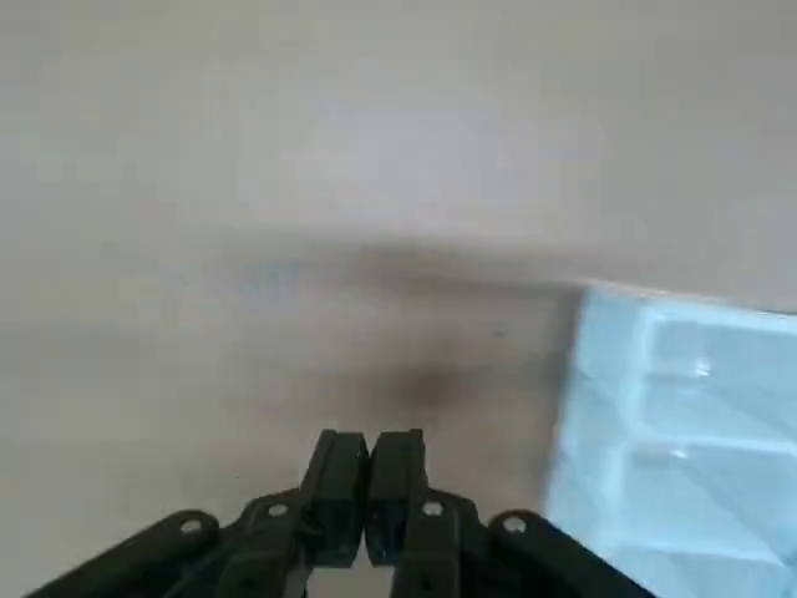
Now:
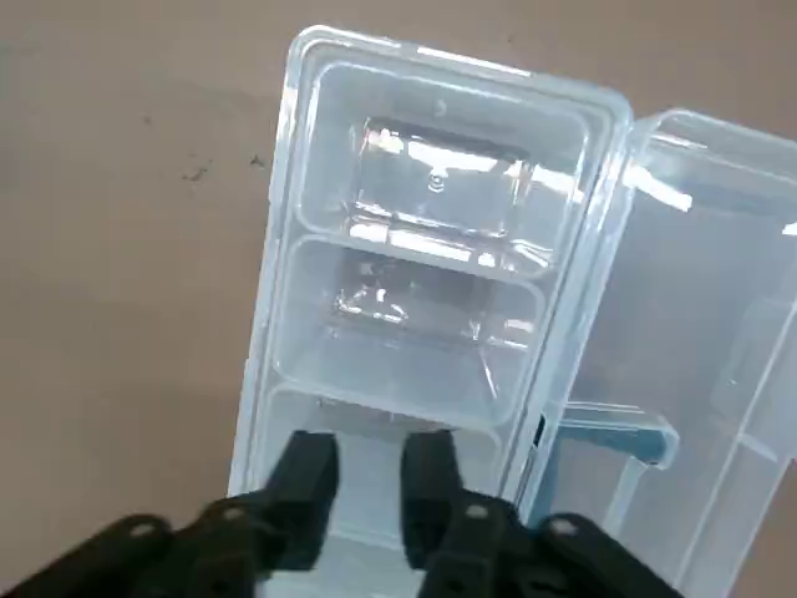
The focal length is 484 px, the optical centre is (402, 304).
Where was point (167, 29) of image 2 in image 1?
[421, 237]
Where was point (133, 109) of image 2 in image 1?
[391, 299]
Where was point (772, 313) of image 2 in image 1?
out of view
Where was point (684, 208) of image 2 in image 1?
out of view
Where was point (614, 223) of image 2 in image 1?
out of view
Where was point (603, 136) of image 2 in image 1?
out of view
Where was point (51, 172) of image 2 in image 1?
[319, 354]
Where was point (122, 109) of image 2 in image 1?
[382, 300]
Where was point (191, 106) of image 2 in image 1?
[440, 294]
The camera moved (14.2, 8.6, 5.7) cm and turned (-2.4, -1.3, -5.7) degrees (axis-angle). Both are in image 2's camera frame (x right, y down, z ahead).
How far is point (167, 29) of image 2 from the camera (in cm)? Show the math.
Same point in image 1: (421, 237)
Lens distortion: small
Corrected for the turn = (421, 237) rotated by (2.4, 1.3, 5.7) degrees = (440, 219)
Parallax in x = 440 - 167 = 273 px
Pixels from centre = 440 - 402 = 38 px
Depth = (focal length * move right - pixels from centre * move ahead) / parallax = (484 * 14.2 - 38 * 5.7) / 273 = (6872.8 - 216.6) / 273 = 6656.2 / 273 = 24.4 cm
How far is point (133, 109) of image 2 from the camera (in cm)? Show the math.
Same point in image 1: (391, 299)
Lens distortion: small
Corrected for the turn = (391, 299) rotated by (2.4, 1.3, 5.7) degrees = (404, 278)
Parallax in x = 404 - 133 = 271 px
Pixels from centre = 404 - 402 = 2 px
Depth = (focal length * move right - pixels from centre * move ahead) / parallax = (484 * 14.2 - 2 * 5.7) / 271 = (6872.8 - 11.4) / 271 = 6861.4 / 271 = 25.3 cm
